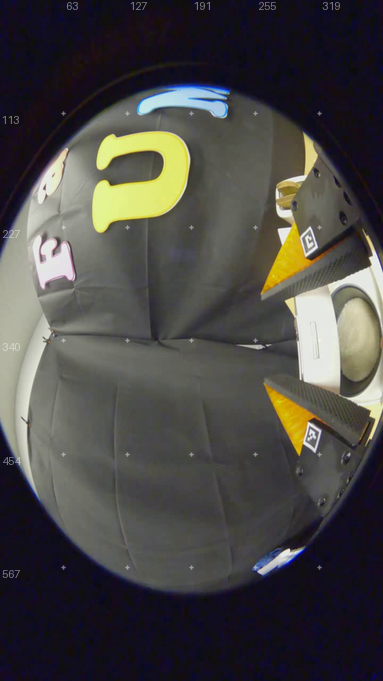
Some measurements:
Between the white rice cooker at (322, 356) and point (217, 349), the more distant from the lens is point (217, 349).
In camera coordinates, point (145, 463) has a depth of 0.41 m.
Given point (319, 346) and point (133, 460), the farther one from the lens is point (133, 460).
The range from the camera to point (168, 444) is 0.46 m.
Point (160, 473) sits 0.40 m from the camera.
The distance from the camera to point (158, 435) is 0.47 m.
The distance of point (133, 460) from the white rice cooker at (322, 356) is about 0.59 m.
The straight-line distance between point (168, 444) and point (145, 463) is 0.11 m.
